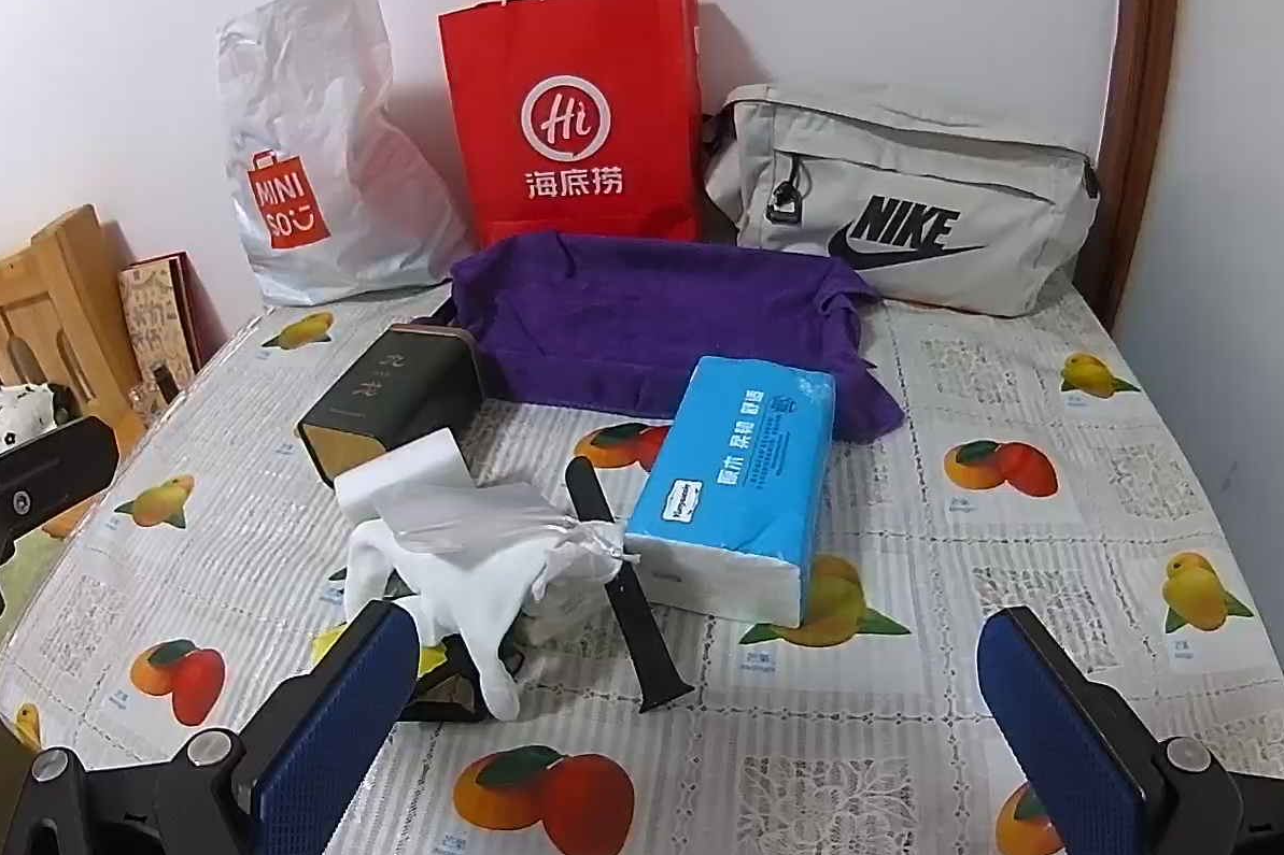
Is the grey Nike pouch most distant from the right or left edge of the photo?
Left.
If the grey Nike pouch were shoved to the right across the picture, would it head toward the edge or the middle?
The edge.
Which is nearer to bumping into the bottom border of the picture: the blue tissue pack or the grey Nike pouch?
The blue tissue pack.
